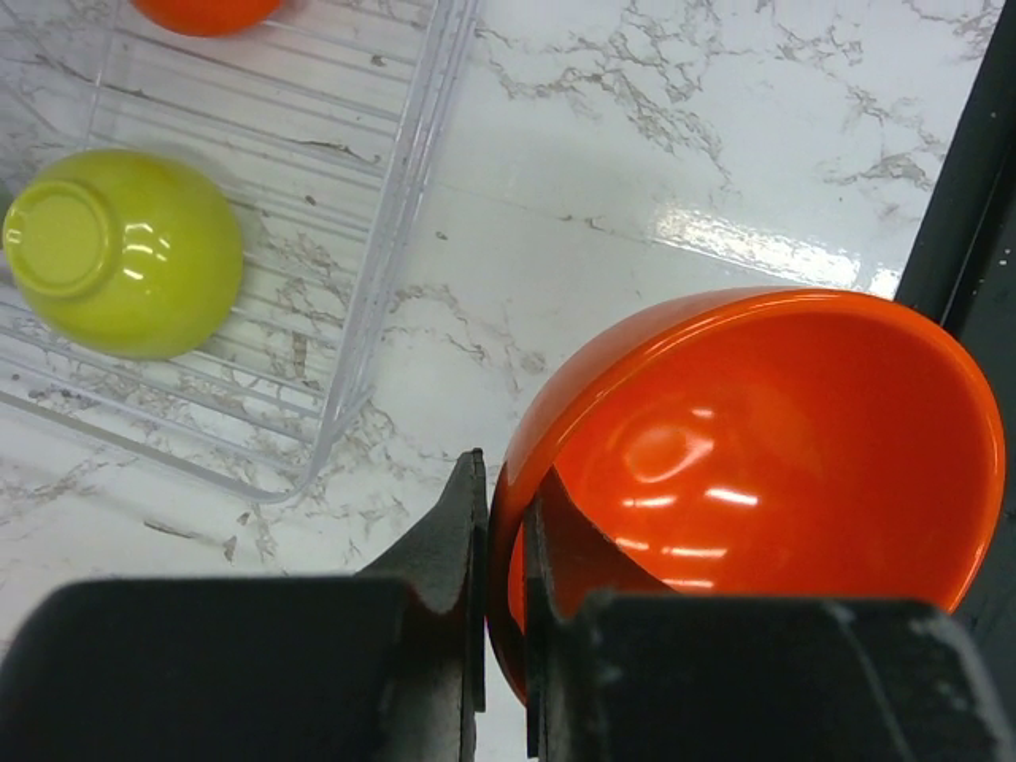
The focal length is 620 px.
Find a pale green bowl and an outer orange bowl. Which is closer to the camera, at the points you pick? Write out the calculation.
Pale green bowl: pixel (121, 238), depth ≈ 27.8 cm
Outer orange bowl: pixel (759, 440), depth ≈ 17.3 cm
Comparison: 17.3 < 27.8
Closer: outer orange bowl
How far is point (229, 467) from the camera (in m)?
0.369
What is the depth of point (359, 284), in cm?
35.0
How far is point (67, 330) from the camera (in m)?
0.298
